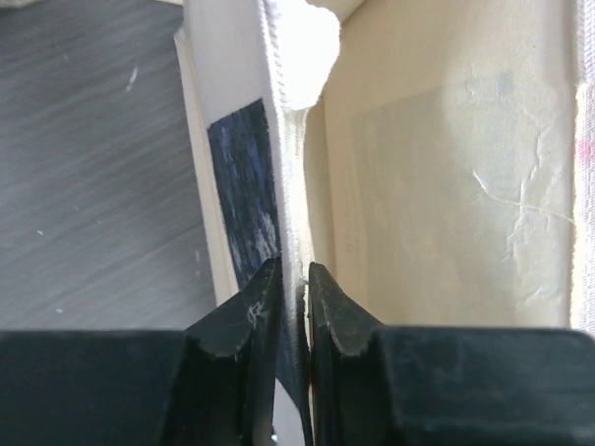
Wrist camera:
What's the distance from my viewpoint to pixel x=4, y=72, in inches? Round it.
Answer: 13 inches
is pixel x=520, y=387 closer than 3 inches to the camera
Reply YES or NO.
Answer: YES
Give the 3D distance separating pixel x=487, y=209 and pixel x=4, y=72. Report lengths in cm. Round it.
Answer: 39 centimetres
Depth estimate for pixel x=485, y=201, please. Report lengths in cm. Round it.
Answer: 19 centimetres
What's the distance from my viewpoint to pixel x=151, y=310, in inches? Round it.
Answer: 15 inches
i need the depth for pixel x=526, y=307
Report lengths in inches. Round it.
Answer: 7 inches
